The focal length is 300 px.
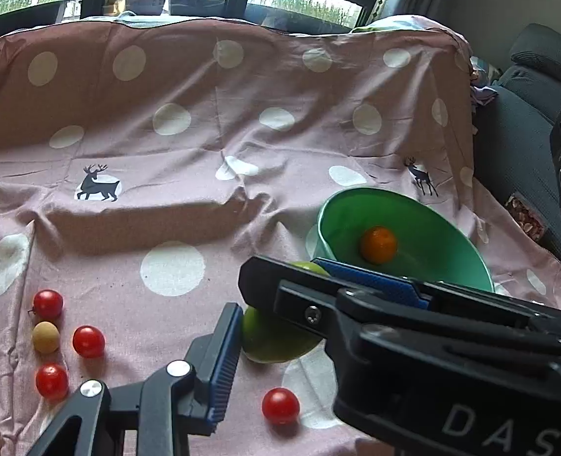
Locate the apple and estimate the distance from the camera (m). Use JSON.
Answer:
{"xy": [279, 340], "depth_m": 0.104}

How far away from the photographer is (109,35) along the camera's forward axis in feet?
1.37

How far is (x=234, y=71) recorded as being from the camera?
540 mm

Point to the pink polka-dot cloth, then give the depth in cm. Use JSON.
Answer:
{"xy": [176, 171], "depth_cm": 40.7}

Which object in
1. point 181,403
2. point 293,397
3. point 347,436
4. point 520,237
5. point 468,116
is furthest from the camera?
point 468,116

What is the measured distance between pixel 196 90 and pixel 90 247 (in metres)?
0.36

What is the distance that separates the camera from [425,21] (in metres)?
0.63

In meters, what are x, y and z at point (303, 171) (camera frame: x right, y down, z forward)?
(0.037, -0.092, 0.483)

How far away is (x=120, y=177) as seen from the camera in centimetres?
37.5

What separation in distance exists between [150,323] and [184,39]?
1.730 feet

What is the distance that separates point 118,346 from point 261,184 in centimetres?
27.0

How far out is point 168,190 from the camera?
1.210 ft

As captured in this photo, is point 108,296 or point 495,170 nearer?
point 108,296

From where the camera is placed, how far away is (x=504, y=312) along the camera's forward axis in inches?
3.37

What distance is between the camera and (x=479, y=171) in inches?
25.68

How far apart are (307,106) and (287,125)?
0.257ft

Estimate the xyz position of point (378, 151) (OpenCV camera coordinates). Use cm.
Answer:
(20.1, -16.0, 58.7)

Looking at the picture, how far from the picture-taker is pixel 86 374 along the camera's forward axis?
18.6 centimetres

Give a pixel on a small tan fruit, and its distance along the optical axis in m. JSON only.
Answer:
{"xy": [45, 336], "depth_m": 0.180}
